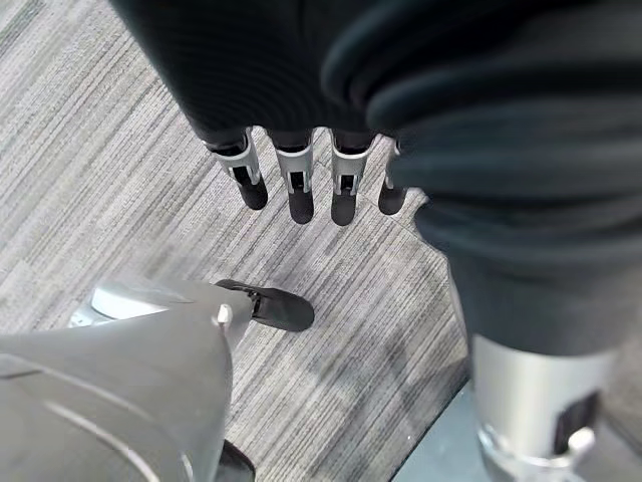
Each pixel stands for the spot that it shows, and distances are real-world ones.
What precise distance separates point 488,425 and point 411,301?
0.447 metres

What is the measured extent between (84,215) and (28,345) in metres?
0.513

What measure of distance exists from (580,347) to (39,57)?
2.719 feet

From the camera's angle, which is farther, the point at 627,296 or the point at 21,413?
the point at 21,413

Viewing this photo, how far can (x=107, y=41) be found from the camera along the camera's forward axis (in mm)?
546

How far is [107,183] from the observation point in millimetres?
538

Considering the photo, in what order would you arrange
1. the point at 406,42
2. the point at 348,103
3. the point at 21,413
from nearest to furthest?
the point at 406,42, the point at 348,103, the point at 21,413

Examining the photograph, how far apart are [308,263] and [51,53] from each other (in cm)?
58.7

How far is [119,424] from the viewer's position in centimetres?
11.5

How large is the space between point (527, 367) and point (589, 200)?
3.9cm

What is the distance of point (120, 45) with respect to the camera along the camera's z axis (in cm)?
54.6

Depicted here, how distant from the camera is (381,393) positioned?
514mm

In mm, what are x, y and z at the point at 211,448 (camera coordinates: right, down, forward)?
(-58, 94, 155)

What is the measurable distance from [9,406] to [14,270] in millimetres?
615

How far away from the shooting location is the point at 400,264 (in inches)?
20.57

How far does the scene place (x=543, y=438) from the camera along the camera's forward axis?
75mm

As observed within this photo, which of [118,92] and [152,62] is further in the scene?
[118,92]

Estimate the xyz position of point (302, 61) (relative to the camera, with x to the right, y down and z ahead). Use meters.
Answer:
(-0.005, -0.040, 0.064)

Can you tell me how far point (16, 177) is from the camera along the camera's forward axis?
53.7 centimetres

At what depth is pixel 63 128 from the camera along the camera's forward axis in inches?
21.32

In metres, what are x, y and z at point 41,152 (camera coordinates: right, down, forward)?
(-0.499, -0.183, 0.540)

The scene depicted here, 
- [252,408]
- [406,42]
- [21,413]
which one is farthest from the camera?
[252,408]

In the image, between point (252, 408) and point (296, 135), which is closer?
point (296, 135)
